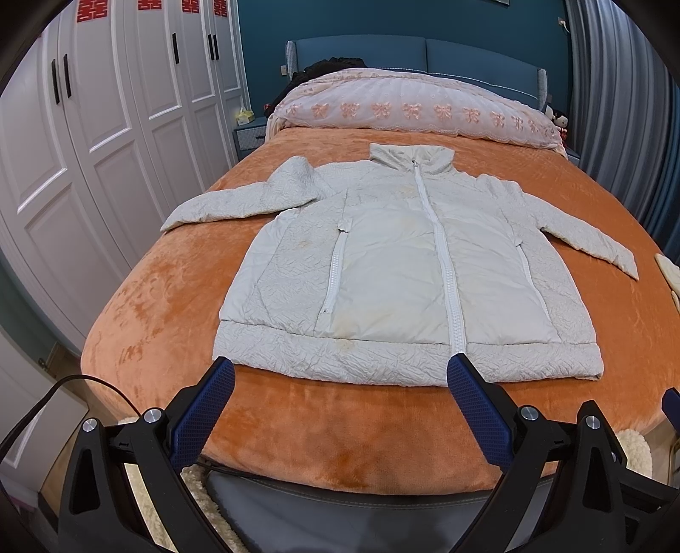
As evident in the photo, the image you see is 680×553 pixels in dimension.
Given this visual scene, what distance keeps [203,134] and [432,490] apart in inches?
74.10

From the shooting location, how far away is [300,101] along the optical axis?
1117 mm

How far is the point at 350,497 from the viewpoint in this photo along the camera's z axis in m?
0.205

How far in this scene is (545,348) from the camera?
22.7 centimetres

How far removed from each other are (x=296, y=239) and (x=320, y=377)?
24.2cm

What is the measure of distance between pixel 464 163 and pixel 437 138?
338mm

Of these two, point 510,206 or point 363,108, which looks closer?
point 510,206

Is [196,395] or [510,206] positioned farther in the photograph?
[510,206]

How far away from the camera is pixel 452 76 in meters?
1.256

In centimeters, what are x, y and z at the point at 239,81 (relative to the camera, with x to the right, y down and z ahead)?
(-81.6, -165.2, 152.7)

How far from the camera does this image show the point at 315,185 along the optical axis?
552 millimetres

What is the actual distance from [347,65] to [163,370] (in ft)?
5.170

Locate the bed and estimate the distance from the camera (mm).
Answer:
[162,306], 351 mm

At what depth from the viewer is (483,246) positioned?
14.02 inches

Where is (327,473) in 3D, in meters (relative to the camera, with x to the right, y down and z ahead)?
(-0.013, 0.176, 0.204)

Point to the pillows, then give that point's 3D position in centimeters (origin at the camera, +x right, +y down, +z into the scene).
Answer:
(417,108), at (35.4, -83.2, 99.3)

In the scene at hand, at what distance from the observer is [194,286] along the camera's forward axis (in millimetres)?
383

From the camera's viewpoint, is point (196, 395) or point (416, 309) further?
point (416, 309)

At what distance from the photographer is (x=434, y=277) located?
12.28 inches
